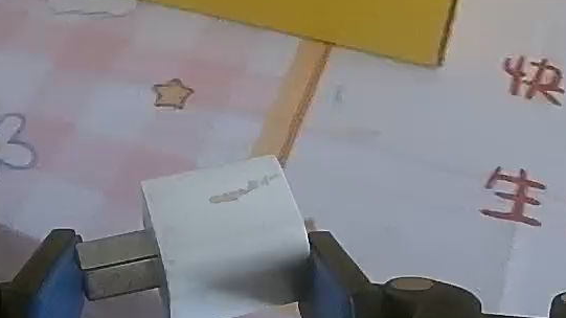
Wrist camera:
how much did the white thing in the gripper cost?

can't tell from the photo

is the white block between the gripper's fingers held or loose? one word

held

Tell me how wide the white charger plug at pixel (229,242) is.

2.6 cm.

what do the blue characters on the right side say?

they're red, not blue: 快 and 生

